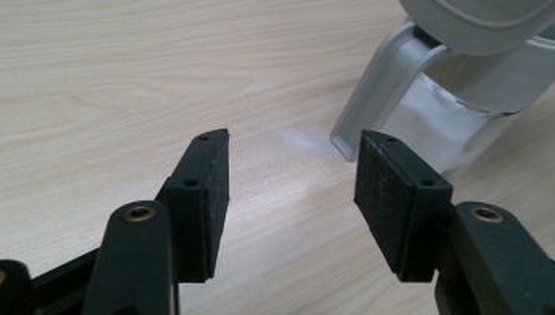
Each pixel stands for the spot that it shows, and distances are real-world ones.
<question>Between pixel <178, 178> and pixel <140, 107>, how far is it? Round it. Tell me briefly.</question>
<answer>Approximately 0.15 meters.</answer>
<question>For this image, determine the depth of pixel <306, 167>. Round it. Answer in a sentence.</question>
<answer>The depth is 0.21 meters.</answer>
<question>Estimate depth: pixel <140, 107>. Round it. Answer in a sentence.</question>
<answer>I'd say 0.21 meters.</answer>
<question>Which of pixel <466, 23> and pixel <433, 237> is the camera farther from? Answer in a sentence.</question>
<answer>Pixel <466, 23> sits farther back.</answer>
<question>Does pixel <58, 118> lie beyond 0.09 meters of the camera?</question>
<answer>yes</answer>
<question>What distance is pixel <178, 178> from the camera at? Round it. Tell me briefly.</question>
<answer>About 0.08 meters.</answer>
<question>Camera distance of pixel <337, 16>? Round it. Answer in a sentence.</question>
<answer>The camera is 0.36 meters from pixel <337, 16>.</answer>
